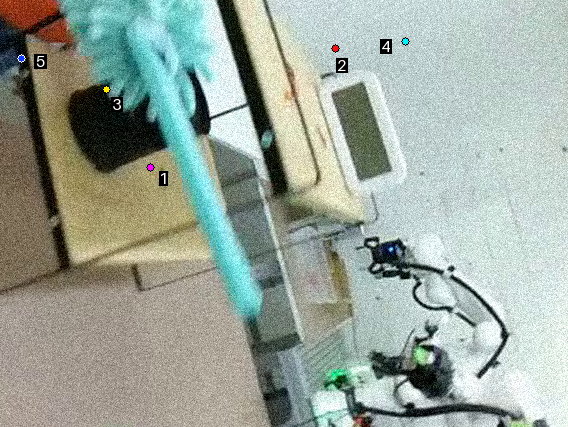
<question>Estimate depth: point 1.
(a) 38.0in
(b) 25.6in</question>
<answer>b</answer>
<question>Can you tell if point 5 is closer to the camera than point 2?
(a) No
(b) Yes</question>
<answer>b</answer>
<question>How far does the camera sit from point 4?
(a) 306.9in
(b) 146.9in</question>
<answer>b</answer>
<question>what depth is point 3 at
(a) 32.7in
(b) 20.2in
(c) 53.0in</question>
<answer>b</answer>
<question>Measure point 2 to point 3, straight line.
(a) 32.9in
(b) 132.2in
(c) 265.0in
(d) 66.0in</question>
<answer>b</answer>
